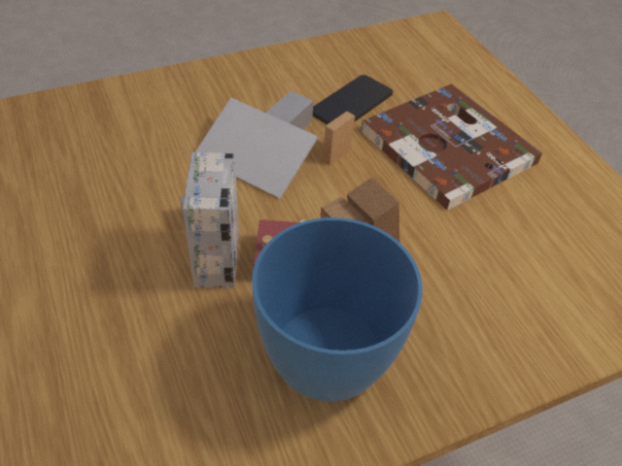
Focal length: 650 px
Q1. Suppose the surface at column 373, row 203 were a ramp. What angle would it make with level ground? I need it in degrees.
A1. 12

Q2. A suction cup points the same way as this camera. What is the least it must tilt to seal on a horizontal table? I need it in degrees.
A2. 41

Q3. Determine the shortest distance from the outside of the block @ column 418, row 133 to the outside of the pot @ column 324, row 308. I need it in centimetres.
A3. 22.2

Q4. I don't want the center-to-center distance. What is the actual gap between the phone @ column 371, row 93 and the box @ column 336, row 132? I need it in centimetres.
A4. 3.7

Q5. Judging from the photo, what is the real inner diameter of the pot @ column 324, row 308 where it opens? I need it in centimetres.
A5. 16.9

